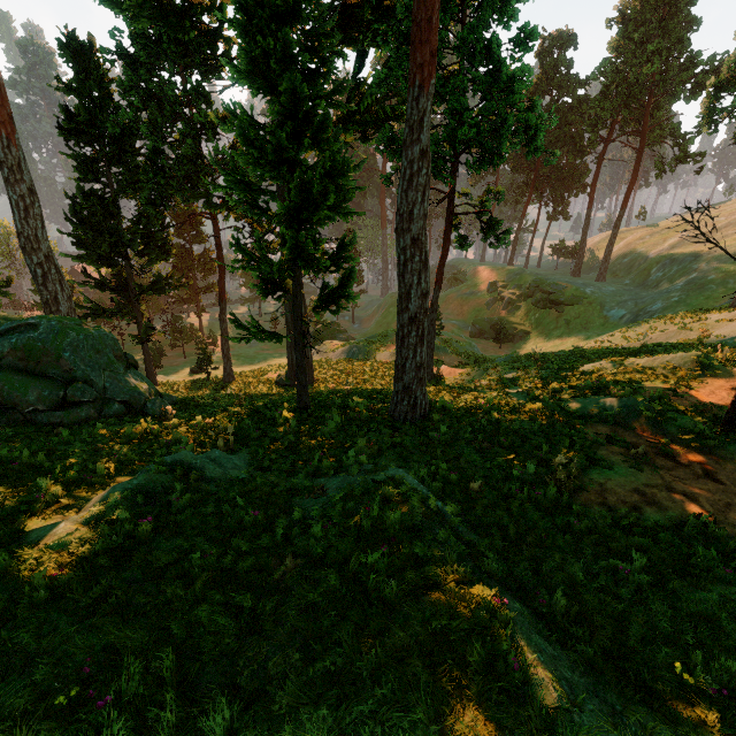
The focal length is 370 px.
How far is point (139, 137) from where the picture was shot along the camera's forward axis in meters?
25.4

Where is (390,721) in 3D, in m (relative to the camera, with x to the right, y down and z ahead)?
(0.15, 2.44, 2.54)

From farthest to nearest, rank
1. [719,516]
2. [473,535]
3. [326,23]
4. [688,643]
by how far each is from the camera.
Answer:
1. [326,23]
2. [719,516]
3. [473,535]
4. [688,643]

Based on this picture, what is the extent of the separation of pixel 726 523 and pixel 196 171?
30724 millimetres

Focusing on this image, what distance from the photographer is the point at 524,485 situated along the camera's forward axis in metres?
7.48

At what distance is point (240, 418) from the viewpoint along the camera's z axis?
1360 centimetres

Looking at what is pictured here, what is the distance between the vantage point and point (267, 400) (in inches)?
733

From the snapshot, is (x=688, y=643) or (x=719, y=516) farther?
(x=719, y=516)

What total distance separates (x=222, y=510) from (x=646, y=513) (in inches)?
296

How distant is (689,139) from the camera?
40.4 m

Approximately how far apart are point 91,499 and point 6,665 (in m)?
3.68

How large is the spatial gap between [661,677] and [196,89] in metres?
31.0

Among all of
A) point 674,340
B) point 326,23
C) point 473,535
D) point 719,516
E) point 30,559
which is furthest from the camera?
point 674,340

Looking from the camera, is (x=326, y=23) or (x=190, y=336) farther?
(x=190, y=336)

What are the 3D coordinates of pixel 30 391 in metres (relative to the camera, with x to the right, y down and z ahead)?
(-11.12, 0.78, 12.12)

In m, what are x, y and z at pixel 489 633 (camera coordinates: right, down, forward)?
(1.12, 2.44, 3.38)

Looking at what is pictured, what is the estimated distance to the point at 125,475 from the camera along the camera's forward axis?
7.96 m

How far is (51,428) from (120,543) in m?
9.51

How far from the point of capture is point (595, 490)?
7.47m

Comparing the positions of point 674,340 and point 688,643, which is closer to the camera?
point 688,643

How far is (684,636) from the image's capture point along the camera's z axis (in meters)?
4.14

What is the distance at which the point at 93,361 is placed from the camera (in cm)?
1391

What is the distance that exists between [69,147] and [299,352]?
25.9 meters
